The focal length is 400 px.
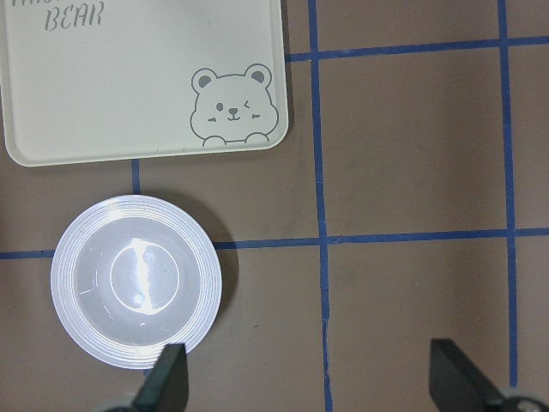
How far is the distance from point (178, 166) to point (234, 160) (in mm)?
74

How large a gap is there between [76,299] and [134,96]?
0.27 metres

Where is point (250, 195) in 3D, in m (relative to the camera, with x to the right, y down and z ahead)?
(-0.033, -0.016, 0.520)

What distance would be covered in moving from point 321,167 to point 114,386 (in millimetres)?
402

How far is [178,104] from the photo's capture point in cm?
51.7

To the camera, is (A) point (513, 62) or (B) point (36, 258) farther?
(B) point (36, 258)

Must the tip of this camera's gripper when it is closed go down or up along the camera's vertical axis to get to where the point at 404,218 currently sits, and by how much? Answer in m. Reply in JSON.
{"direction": "up", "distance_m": 0.044}

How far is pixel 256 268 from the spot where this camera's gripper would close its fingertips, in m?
0.37

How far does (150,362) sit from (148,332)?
0.122ft

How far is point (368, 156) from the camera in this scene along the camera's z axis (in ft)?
1.67

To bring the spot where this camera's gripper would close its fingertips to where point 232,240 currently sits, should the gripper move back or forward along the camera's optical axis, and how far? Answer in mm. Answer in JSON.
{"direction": "forward", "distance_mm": 364}

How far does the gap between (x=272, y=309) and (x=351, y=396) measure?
0.16 metres

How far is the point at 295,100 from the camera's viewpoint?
1.675 ft

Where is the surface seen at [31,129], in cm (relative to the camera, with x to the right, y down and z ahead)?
(-32.6, -10.4, 53.0)

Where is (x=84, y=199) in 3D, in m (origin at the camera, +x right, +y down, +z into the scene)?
(-0.256, -0.011, 0.532)

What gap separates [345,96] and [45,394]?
0.56 m

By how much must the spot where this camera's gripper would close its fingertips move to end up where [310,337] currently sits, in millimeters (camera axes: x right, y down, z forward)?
(33, 114, 364)

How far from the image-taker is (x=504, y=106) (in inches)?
19.57

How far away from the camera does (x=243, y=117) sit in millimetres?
514

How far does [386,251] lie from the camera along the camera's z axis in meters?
0.51

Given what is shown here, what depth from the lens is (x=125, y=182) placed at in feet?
1.73

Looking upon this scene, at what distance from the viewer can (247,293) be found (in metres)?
0.53

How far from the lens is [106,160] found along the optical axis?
20.71 inches
